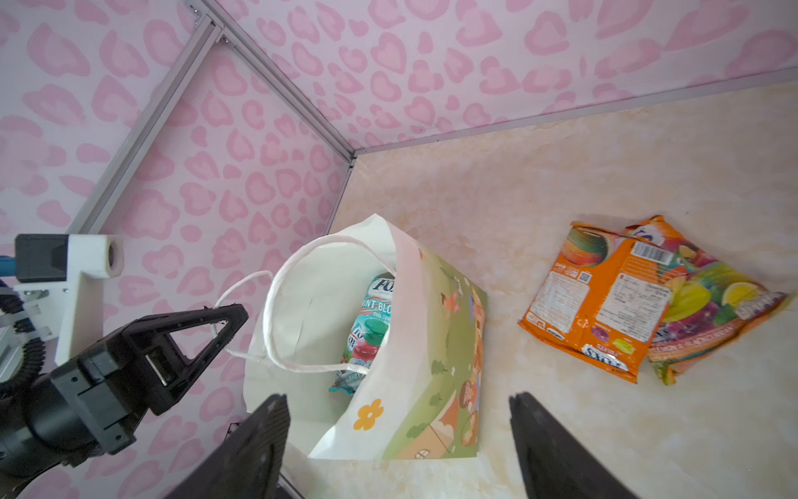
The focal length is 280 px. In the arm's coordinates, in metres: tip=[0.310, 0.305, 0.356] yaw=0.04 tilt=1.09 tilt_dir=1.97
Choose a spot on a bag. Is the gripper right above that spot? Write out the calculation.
Bag: pixel (411, 413)
Where the gripper would land: (548, 414)
Offset right in the picture ~ -0.077 m
Offset up in the picture ~ 0.001 m
Picture right, in the arm's axes = (cos(yaw), sin(yaw)) = (cos(0.04), sin(0.04)) = (0.999, 0.040)
Picture up, in the arm's axes = (-sin(yaw), cos(yaw)) = (-0.040, 0.999)
Move = offset right * picture right + offset up * picture up = -0.077 * (0.999, 0.040) + 0.001 * (-0.040, 0.999) = (-0.077, -0.002) m
New position = tip + move = (0.310, 0.305) + (-0.077, -0.002) = (0.233, 0.303) m
Distance to move = sqrt((-0.077)**2 + (-0.002)**2) = 0.077 m
Lined up (within 0.02 m)? 0.077 >= 0.02, so no
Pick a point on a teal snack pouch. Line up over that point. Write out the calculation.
Teal snack pouch: pixel (370, 328)
Where the gripper would land: (548, 414)
Offset right in the picture ~ -0.152 m
Offset up in the picture ~ 0.087 m
Picture right, in the arm's axes = (cos(yaw), sin(yaw)) = (cos(0.04), sin(0.04)) = (0.999, 0.040)
Picture up, in the arm's axes = (-sin(yaw), cos(yaw)) = (-0.040, 0.999)
Move = offset right * picture right + offset up * picture up = -0.152 * (0.999, 0.040) + 0.087 * (-0.040, 0.999) = (-0.155, 0.081) m
New position = tip + move = (0.310, 0.305) + (-0.155, 0.081) = (0.155, 0.386) m
Distance to move = sqrt((-0.155)**2 + 0.081**2) = 0.175 m
Lined up before moving (within 0.02 m)? 0.175 >= 0.02, so no
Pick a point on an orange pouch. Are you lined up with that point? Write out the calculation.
Orange pouch: pixel (599, 305)
Where the gripper would land: (548, 414)
Offset right in the picture ~ 0.088 m
Offset up in the picture ~ 0.104 m
Picture right, in the arm's axes = (cos(yaw), sin(yaw)) = (cos(0.04), sin(0.04)) = (0.999, 0.040)
Picture up, in the arm's axes = (-sin(yaw), cos(yaw)) = (-0.040, 0.999)
Move = offset right * picture right + offset up * picture up = 0.088 * (0.999, 0.040) + 0.104 * (-0.040, 0.999) = (0.084, 0.107) m
New position = tip + move = (0.310, 0.305) + (0.084, 0.107) = (0.394, 0.412) m
Distance to move = sqrt(0.084**2 + 0.107**2) = 0.136 m
Lined up (within 0.02 m)? 0.136 >= 0.02, so no
